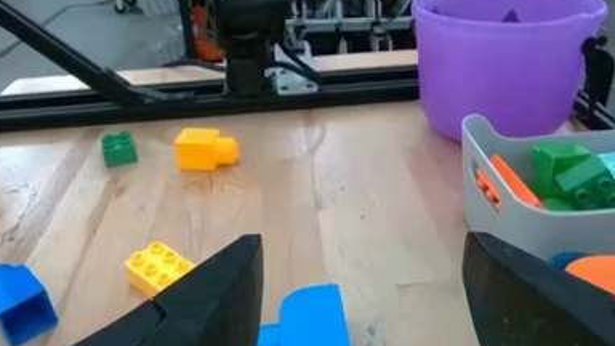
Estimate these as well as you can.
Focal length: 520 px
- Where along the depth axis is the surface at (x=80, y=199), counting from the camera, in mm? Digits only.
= 483
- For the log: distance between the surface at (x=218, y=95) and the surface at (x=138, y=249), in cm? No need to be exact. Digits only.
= 26
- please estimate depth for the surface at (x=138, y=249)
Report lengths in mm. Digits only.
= 416
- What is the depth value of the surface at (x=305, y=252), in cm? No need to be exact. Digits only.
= 40
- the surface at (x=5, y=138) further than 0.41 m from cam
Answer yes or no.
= yes
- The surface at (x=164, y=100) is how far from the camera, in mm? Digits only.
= 611
